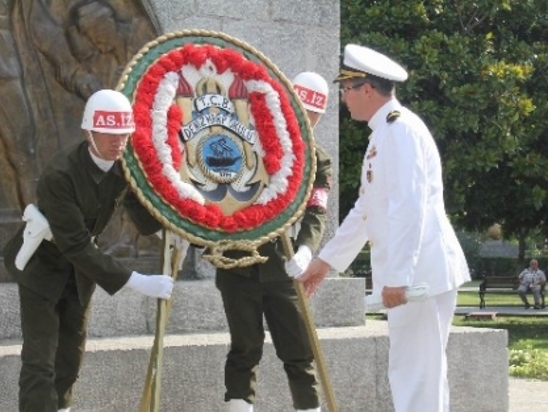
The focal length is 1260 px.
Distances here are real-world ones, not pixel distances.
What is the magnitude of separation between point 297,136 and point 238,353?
1.24 meters

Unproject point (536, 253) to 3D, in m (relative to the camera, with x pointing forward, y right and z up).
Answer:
(53.54, 11.06, -1.99)

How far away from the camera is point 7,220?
8.06m

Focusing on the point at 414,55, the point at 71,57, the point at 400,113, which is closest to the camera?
the point at 400,113

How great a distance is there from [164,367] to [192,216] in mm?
1468

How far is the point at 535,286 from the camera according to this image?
2918 centimetres

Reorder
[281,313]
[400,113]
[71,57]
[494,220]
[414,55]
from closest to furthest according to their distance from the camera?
1. [400,113]
2. [281,313]
3. [71,57]
4. [414,55]
5. [494,220]

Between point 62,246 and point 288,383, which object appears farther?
point 288,383

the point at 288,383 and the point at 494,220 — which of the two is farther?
the point at 494,220

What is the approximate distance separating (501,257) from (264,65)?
46.6 meters

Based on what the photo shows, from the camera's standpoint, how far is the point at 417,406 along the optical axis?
5.75 meters

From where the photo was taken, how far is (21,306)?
20.6 feet

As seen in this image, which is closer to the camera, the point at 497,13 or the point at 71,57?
the point at 71,57

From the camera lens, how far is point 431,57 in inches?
687

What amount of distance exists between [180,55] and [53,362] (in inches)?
68.9

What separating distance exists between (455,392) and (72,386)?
9.31 ft

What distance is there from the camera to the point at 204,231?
6.51m

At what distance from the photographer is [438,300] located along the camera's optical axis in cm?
586

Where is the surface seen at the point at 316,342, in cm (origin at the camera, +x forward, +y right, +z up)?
(658, 22, -71)

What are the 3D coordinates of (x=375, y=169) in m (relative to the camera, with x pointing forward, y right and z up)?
(5.84, 0.47, 0.17)

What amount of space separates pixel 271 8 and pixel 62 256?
329cm

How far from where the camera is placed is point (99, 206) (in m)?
6.26

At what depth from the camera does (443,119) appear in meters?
17.4
